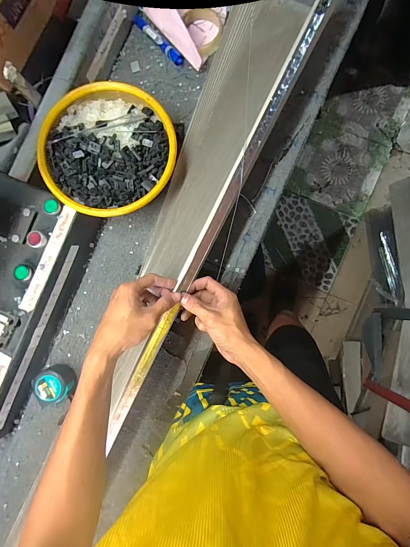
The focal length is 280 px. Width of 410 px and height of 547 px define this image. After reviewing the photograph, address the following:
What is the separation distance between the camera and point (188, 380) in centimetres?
52.5

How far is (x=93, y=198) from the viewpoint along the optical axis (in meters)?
0.48

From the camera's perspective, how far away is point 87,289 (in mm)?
555

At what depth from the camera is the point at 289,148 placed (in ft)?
1.74

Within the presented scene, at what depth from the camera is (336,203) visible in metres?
1.40

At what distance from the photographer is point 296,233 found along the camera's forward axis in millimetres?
1420

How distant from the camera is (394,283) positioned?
43.83 inches

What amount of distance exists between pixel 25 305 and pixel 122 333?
0.23m

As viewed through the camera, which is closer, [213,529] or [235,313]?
[213,529]

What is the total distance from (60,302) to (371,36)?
1.75 meters

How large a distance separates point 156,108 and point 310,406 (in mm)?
523

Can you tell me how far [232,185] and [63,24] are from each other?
0.48 metres

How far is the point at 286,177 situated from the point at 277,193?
0.112ft

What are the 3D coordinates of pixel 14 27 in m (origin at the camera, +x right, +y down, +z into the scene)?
(-0.315, -0.405, 0.463)

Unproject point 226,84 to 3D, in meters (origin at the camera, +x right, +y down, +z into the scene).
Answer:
(0.039, -0.348, 0.518)

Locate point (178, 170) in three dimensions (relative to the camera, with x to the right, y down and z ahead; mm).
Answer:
(-51, -195, 529)

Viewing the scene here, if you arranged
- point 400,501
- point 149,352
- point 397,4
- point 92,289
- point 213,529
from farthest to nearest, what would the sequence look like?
point 397,4, point 92,289, point 149,352, point 400,501, point 213,529

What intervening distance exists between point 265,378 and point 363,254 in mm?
1206

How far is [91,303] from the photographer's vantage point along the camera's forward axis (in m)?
0.55

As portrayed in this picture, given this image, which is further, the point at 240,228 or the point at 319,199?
the point at 319,199

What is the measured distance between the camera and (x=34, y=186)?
0.49 meters

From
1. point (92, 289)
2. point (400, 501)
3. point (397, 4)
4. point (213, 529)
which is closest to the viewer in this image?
point (213, 529)

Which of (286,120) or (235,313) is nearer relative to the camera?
(235,313)
